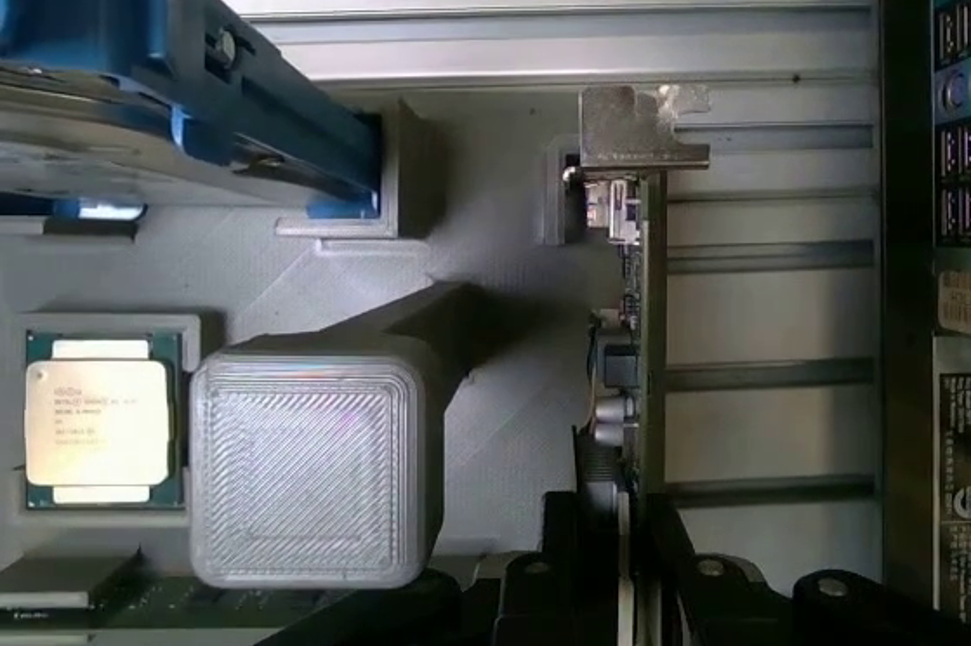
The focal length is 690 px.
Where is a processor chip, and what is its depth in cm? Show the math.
Position in the image: (98, 412)
Endpoints: (97, 360), (97, 485)
Size in the image = 485 - 360 = 125 px
Real size ~ 3.7 cm
Distance from the camera = focal length * real size / size in the image = 690 * 3.7 / 125 = 20.4 cm
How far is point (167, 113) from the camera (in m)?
0.088
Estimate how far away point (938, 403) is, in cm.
21.1
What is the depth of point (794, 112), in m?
0.224
